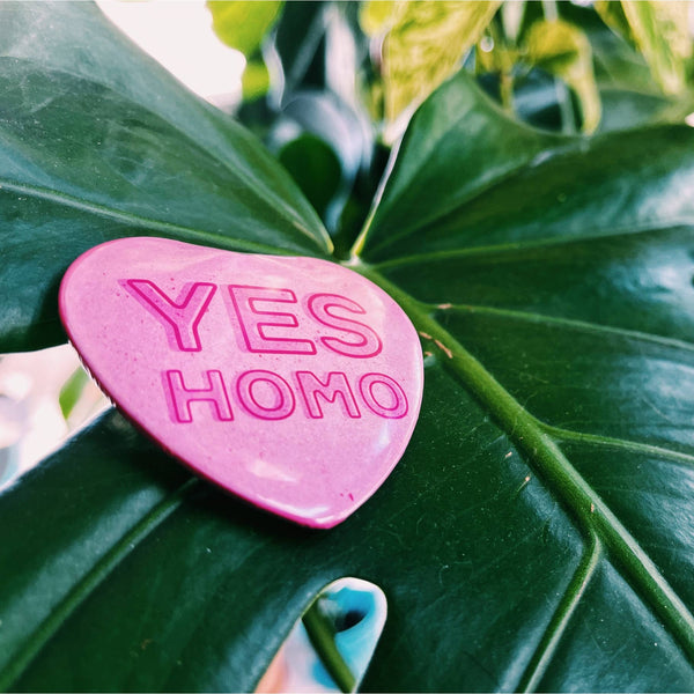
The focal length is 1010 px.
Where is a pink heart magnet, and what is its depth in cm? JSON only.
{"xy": [253, 369], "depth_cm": 14.0}
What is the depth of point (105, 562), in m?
0.131
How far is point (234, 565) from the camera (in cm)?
13.2
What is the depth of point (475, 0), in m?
0.201
